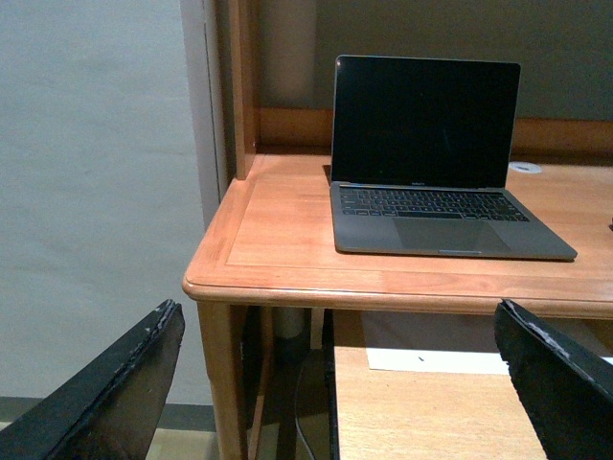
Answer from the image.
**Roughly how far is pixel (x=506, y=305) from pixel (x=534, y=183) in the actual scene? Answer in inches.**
About 25.7 inches.

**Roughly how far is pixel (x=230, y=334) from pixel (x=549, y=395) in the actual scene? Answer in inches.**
About 16.5 inches.

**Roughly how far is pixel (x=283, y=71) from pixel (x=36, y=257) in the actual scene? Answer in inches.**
About 23.6 inches.

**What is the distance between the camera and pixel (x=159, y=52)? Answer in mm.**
I'd say 558 millimeters.

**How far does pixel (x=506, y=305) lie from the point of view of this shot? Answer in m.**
Depth: 0.097 meters.

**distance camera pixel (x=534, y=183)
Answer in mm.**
645 millimeters, roughly.

